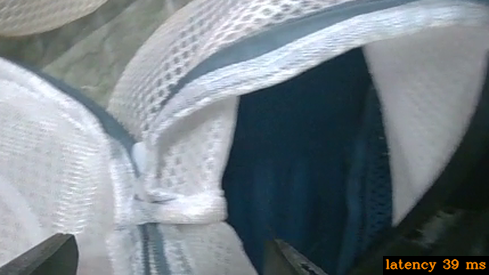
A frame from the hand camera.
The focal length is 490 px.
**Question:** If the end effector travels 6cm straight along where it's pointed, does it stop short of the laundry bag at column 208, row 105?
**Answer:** no

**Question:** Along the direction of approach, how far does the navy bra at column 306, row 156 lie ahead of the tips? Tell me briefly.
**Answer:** Roughly 7.8cm ahead of the tips.

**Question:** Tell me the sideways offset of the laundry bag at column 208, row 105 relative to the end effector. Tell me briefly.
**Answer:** About 1.1cm to the right, I think.

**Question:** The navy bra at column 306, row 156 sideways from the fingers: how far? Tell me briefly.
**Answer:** Roughly 6.1cm to the right.

